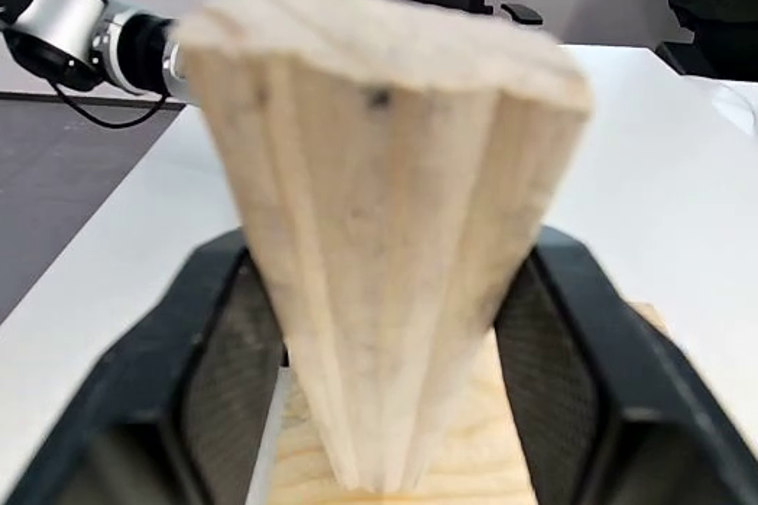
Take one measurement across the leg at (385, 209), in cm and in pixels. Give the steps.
Physical span ≈ 5.2 cm
Endpoints: (254, 258), (577, 139)
Span in the image = √((577 − 254)² + (258 − 139)²) = 344 px
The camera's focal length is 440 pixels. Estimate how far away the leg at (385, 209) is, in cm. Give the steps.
Distance = focal length × physical span / span in the image = 440 × 5.2 / 344 = 6.7 cm
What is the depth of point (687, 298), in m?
0.333
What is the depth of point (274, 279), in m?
0.073
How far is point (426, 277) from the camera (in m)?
0.068
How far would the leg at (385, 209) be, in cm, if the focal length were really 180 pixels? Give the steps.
Distance = focal length × physical span / span in the image = 180 × 5.2 / 344 = 2.7 cm
